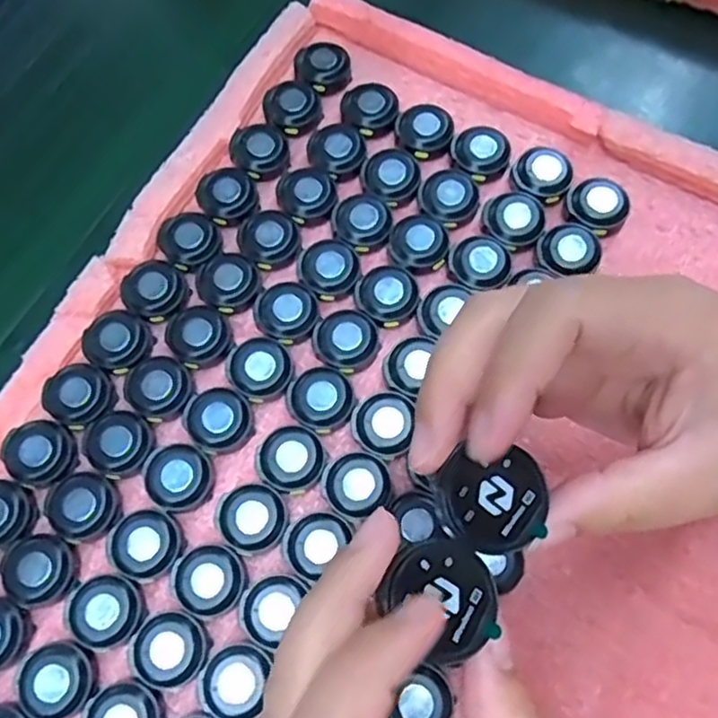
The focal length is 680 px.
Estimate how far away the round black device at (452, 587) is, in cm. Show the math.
Endpoints: (406, 547), (498, 638)
True size: about 3.2 cm
Apparent size = sqrt((498 - 406)^2 + (638 - 547)^2) = 129 px
Distance from the camera = focal length * true size / apparent size = 680 * 3.2 / 129 = 16.9 cm
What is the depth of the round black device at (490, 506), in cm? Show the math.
Endpoints: (434, 498), (549, 498)
True size: about 3.0 cm
Apparent size = 549 - 434 = 115 px
Distance from the camera = focal length * true size / apparent size = 680 * 3.0 / 115 = 17.7 cm
